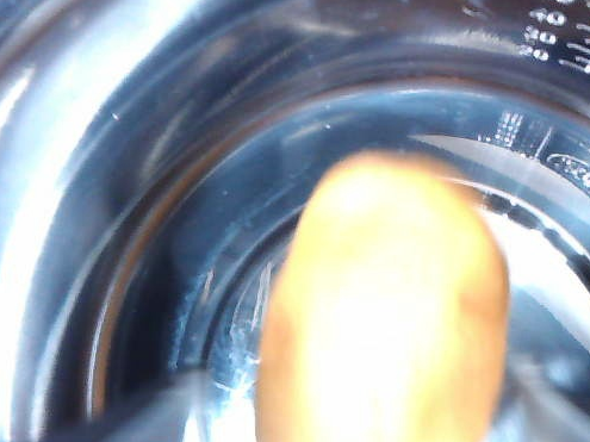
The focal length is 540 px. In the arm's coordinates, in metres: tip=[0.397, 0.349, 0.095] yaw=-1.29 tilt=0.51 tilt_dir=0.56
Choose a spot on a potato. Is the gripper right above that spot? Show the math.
Potato: at (383, 383)
Going straight down, the gripper lands at: (367, 376)
Offset right in the picture ≈ 0.009 m
Offset up in the picture ≈ 0.003 m
Picture right, in the arm's axes = (cos(yaw), sin(yaw)) = (cos(-1.29), sin(-1.29)) = (0.277, -0.961)
Picture up, in the arm's axes = (-sin(yaw), cos(yaw)) = (0.961, 0.277)
Move = offset right × picture right + offset up × picture up = 0.009 × (0.277, -0.961) + 0.003 × (0.961, 0.277) = (0.005, -0.008) m
New position = tip + move = (0.397, 0.349) + (0.005, -0.008) = (0.402, 0.341) m
Distance to move = √(0.005² + (-0.008)²) = 0.009 m
Lined up (within 0.02 m)? 0.009 < 0.02, so yes
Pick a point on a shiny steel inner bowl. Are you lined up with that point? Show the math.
Shiny steel inner bowl: at (86, 226)
Going straight down, the gripper lands at: (367, 376)
Offset right in the picture ≈ -0.069 m
Offset up in the picture ≈ 0.036 m
Picture right, in the arm's axes = (cos(yaw), sin(yaw)) = (cos(-1.29), sin(-1.29)) = (0.277, -0.961)
Picture up, in the arm's axes = (-sin(yaw), cos(yaw)) = (0.961, 0.277)
Move = offset right × picture right + offset up × picture up = -0.069 × (0.277, -0.961) + 0.036 × (0.961, 0.277) = (0.015, 0.076) m
New position = tip + move = (0.397, 0.349) + (0.015, 0.076) = (0.412, 0.425) m
Distance to move = √(0.015² + 0.076²) = 0.077 m
Lined up (within 0.02 m)? 0.077 ≥ 0.02, so no
